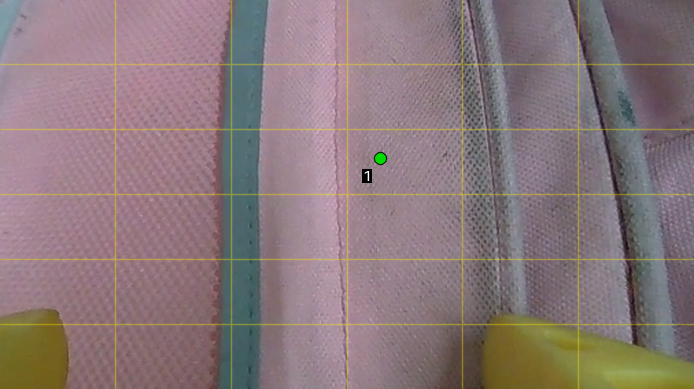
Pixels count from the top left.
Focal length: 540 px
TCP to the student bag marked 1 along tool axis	3.5 cm
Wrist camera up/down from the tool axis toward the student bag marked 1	Up
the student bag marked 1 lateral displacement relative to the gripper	2.3 cm to the right
